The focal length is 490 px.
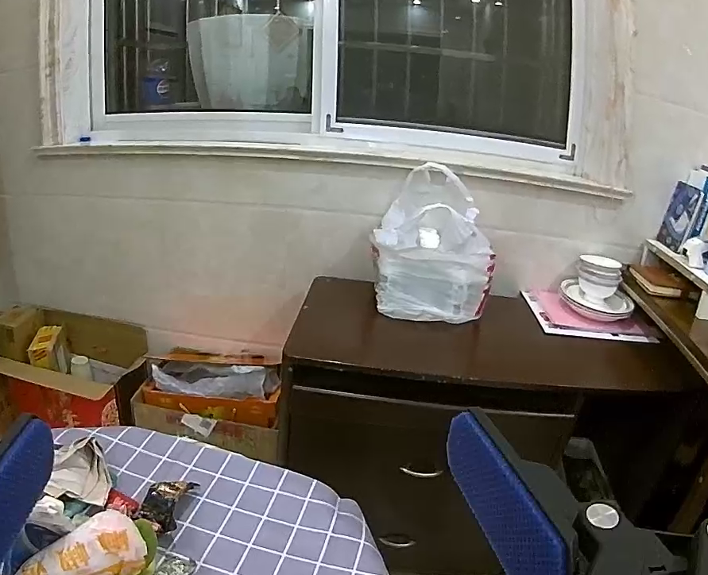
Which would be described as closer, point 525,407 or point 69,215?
point 525,407

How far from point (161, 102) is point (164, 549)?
124.2 centimetres

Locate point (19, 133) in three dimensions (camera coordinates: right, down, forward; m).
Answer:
(-0.973, -0.467, 1.159)

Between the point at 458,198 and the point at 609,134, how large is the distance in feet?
1.47

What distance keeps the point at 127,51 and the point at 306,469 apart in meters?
1.24

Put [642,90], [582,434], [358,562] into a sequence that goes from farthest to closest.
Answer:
[582,434] → [642,90] → [358,562]

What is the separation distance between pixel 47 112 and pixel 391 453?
4.090ft

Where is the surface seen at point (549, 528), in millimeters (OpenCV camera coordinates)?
(36, 42, 75)

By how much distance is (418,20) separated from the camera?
3.603 ft

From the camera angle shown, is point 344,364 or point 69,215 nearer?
point 344,364

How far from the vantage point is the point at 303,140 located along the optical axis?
1175 millimetres

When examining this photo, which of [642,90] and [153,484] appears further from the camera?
[642,90]

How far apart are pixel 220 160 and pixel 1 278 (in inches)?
36.47

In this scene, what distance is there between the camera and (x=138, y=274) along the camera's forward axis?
130.1 centimetres

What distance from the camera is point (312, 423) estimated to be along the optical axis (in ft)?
2.94

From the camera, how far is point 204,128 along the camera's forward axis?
4.065ft

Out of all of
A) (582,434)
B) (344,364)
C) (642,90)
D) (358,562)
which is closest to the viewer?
(358,562)

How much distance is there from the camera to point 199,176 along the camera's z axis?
1.18 metres

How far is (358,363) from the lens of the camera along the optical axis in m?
0.86

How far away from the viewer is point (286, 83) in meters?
1.23

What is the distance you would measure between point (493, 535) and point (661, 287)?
1130mm

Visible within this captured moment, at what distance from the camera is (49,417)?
3.995ft

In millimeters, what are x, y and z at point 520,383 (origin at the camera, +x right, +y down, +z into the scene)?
(305, 171, 841)
